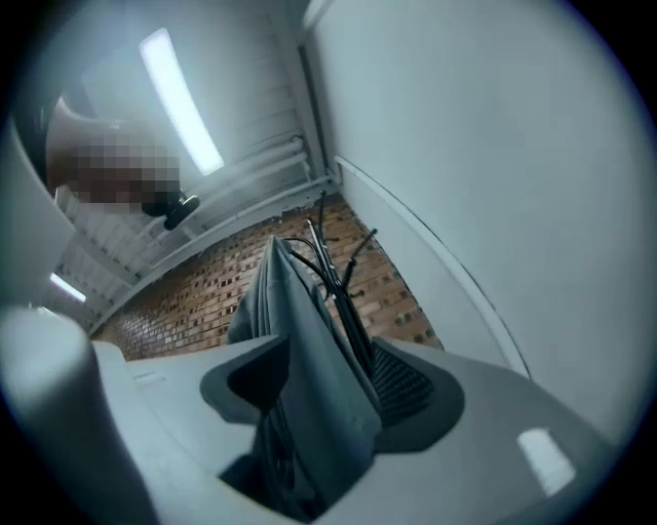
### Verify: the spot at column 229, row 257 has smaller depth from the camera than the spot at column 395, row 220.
no

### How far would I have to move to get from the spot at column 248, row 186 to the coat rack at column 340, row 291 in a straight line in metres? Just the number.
1.70

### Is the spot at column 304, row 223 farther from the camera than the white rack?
no white rack in this image

